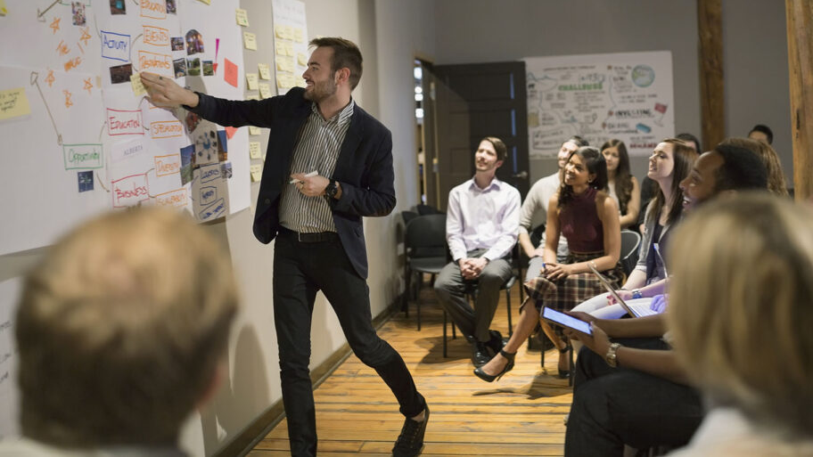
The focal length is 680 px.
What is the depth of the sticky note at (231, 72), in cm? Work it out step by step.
Edges: (226, 58), (237, 87)
True size: about 13.5 cm
Size in the image = sqrt((237 - 226)^2 + (87 - 58)^2) = 31 px
Distance = focal length * true size / size in the image = 680 * 13.5 / 31 = 296.1 cm
